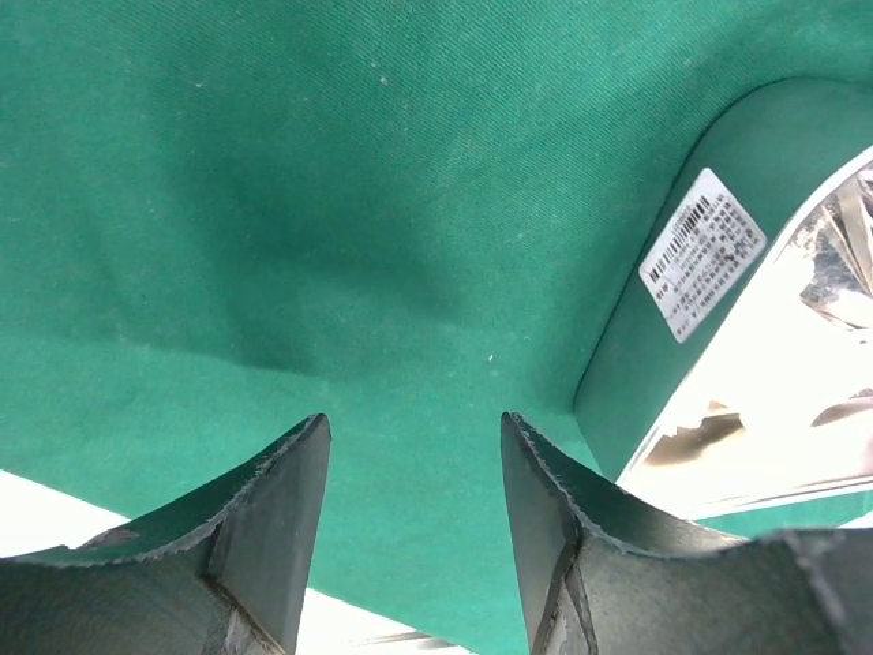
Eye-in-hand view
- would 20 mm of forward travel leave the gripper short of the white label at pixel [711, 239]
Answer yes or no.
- Yes.
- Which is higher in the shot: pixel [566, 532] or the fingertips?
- The fingertips.
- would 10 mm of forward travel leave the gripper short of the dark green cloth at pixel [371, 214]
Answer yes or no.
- Yes.
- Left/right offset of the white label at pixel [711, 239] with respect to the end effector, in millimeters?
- Right by 80 mm.
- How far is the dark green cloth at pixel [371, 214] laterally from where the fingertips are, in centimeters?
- Left by 1.0 cm.
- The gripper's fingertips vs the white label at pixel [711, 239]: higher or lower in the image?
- Lower.
